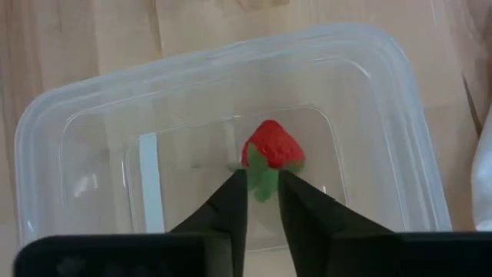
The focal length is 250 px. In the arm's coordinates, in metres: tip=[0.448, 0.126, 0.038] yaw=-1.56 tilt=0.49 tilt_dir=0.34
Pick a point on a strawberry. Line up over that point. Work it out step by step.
Strawberry: at (272, 150)
Spot straight below the gripper: (271, 178)
Offset right in the image: about 0.001 m
Offset up in the image: about 0.014 m
Image right, in the arm's axes = (cos(yaw), sin(yaw)) = (cos(-1.56), sin(-1.56)) = (0.011, -1.000)
Image up, in the arm's axes = (-sin(yaw), cos(yaw)) = (1.000, 0.011)
Move = offset right * image right + offset up * image up = 0.001 * (0.011, -1.000) + 0.014 * (1.000, 0.011) = (0.014, -0.001) m
Target = tip + move = (0.448, 0.126) + (0.014, -0.001) = (0.462, 0.125) m
Distance to move = sqrt(0.014^2 + (-0.001)^2) = 0.014 m
Already lined up (within 0.02 m)? 0.014 < 0.02, so yes
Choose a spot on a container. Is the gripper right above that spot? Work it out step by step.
Container: at (132, 135)
Spot straight below the gripper: (271, 178)
Offset right in the image: about -0.093 m
Offset up in the image: about 0.026 m
Image right, in the arm's axes = (cos(yaw), sin(yaw)) = (cos(-1.56), sin(-1.56)) = (0.011, -1.000)
Image up, in the arm's axes = (-sin(yaw), cos(yaw)) = (1.000, 0.011)
Move = offset right * image right + offset up * image up = -0.093 * (0.011, -1.000) + 0.026 * (1.000, 0.011) = (0.025, 0.093) m
Target = tip + move = (0.448, 0.126) + (0.025, 0.093) = (0.473, 0.219) m
Distance to move = sqrt(0.025^2 + 0.093^2) = 0.096 m
Lined up (within 0.02 m)? 0.096 >= 0.02, so no
